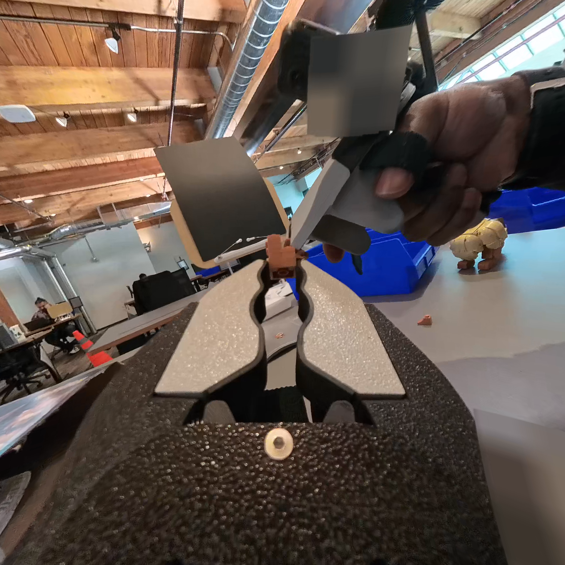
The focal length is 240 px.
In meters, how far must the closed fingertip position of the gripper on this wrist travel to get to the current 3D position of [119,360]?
0.670

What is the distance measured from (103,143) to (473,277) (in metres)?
5.072

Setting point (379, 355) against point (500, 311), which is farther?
point (500, 311)

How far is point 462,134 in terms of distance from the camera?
0.150 meters

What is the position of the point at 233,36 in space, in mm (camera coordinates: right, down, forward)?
(-589, -2942, 2833)

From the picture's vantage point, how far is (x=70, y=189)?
14.731ft

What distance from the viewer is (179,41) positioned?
2.151 m

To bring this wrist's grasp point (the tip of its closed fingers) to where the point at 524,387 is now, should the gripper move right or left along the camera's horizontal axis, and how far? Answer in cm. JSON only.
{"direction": "right", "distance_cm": 18.7}

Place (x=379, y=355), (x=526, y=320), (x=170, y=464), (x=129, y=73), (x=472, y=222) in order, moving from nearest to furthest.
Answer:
1. (x=170, y=464)
2. (x=379, y=355)
3. (x=472, y=222)
4. (x=526, y=320)
5. (x=129, y=73)

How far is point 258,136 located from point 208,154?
3565 mm

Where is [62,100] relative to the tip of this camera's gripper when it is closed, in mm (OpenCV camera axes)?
(-2405, -1974, 2446)

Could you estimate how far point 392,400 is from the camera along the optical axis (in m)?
0.061

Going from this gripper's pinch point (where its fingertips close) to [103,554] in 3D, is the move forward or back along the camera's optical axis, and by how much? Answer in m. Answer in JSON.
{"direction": "back", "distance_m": 0.107}

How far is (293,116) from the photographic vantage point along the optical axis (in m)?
4.503

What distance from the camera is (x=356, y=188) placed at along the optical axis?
0.144 meters

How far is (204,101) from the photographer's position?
3341 millimetres

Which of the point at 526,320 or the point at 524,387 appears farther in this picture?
the point at 526,320

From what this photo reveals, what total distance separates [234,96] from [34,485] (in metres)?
3.469

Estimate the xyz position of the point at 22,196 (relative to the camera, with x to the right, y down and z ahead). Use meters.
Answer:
(-4.620, -1.528, 4.207)

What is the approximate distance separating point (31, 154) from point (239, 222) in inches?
182.20

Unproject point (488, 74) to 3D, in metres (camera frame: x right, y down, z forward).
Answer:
(4.158, -4.211, 4.788)

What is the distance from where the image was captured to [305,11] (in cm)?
214.8

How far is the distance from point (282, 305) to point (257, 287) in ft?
1.437

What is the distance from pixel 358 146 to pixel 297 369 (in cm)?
12.8

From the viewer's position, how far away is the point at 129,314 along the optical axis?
3715mm

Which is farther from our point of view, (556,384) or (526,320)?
(526,320)

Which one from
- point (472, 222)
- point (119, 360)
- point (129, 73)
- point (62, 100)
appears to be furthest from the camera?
point (129, 73)
